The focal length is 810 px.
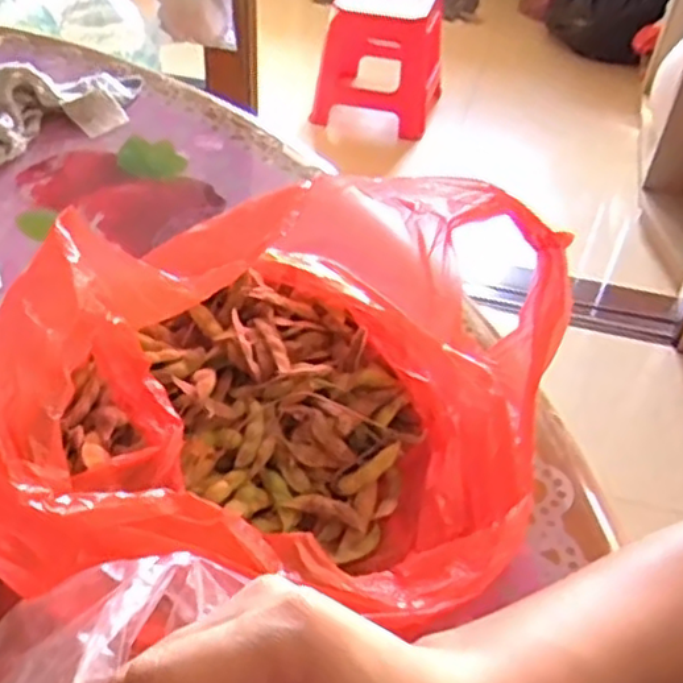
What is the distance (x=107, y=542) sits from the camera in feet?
0.951

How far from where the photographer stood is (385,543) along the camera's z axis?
0.375 metres

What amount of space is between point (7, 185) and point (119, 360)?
0.933 feet

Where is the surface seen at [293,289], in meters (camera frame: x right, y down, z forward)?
(-0.029, -0.028, 0.456)

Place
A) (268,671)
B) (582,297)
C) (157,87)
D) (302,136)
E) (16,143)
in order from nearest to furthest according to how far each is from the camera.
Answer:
(268,671)
(16,143)
(157,87)
(582,297)
(302,136)

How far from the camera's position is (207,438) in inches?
15.17

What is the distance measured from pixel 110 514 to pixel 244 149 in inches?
15.76

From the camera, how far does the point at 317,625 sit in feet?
0.646

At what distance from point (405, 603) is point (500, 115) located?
1.953 m

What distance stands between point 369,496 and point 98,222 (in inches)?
11.10

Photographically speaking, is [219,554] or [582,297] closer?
[219,554]

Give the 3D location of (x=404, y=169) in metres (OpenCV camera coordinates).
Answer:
(0.146, -0.429, 2.122)

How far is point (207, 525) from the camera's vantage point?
31.0cm

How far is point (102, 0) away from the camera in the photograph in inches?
62.33

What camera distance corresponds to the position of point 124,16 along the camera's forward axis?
1594 mm

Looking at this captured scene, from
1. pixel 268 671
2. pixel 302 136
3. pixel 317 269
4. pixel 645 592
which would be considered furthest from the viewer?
pixel 302 136

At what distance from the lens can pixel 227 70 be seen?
4.742 feet

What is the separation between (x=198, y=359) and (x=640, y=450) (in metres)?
1.118

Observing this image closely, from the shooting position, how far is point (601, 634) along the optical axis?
10.64 inches

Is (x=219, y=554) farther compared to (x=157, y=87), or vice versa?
(x=157, y=87)

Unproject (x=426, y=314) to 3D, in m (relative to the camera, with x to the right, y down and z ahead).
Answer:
(0.045, -0.014, 0.460)

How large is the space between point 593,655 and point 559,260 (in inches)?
7.92
